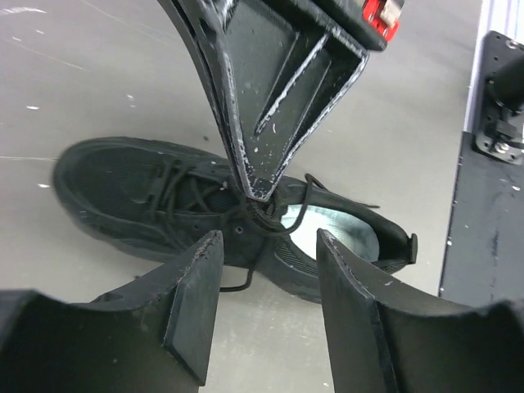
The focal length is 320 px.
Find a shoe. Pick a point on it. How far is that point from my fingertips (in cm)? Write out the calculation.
Where the fingertips would meet: at (268, 238), depth ~ 14.9 cm
Shoe: at (148, 196), depth ~ 22.1 cm
Forward = object depth - fingertip depth = 22.1 - 14.9 = 7.2 cm
Right of the fingertips ~ -8.2 cm
Down from the fingertips ~ -1.9 cm
Distance = sqrt(forward**2 + right**2 + down**2) = sqrt(7.2**2 + (-8.2)**2 + (-1.9)**2) = 11.1 cm
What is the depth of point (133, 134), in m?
0.31
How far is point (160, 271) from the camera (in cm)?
9.4
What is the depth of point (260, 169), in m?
0.15
